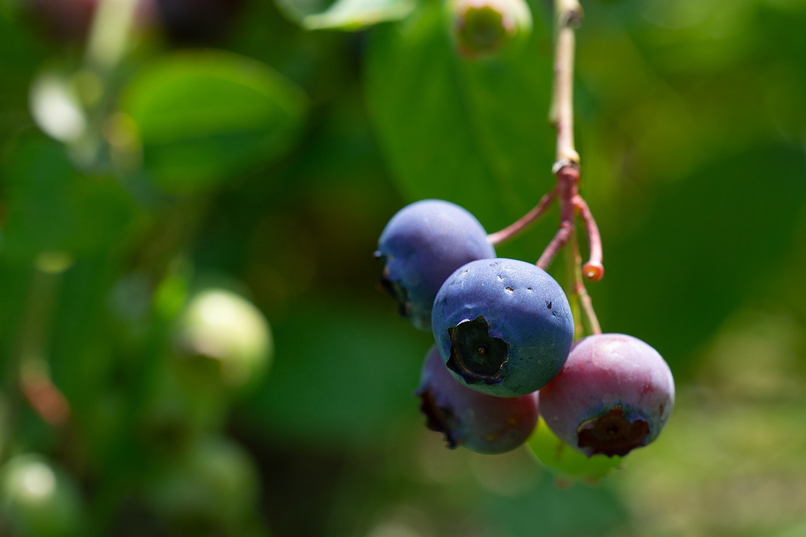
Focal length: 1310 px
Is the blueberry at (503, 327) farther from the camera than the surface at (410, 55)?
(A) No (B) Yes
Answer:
A
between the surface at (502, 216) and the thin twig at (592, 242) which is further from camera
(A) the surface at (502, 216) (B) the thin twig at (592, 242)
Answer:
A
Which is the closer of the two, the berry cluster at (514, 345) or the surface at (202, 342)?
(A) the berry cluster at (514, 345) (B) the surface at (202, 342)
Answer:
A
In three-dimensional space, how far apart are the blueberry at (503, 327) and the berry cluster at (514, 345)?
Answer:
0.002 metres
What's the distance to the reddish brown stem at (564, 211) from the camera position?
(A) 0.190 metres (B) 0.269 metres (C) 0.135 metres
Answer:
C
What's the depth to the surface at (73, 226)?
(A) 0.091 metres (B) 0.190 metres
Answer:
B
